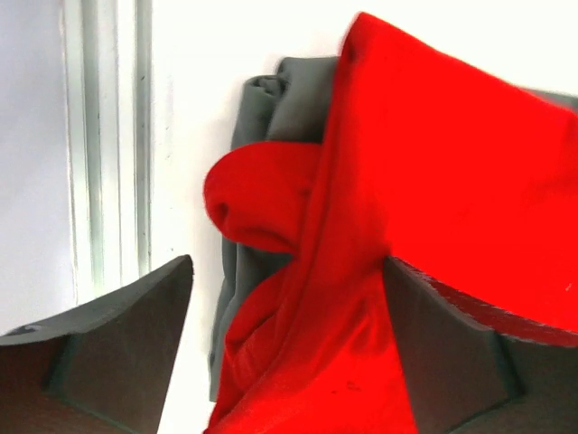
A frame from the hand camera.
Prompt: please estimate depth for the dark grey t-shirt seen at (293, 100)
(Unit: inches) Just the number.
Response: 5.5

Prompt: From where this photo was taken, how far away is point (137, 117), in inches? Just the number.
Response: 7.5

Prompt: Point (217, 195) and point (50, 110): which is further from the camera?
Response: point (50, 110)

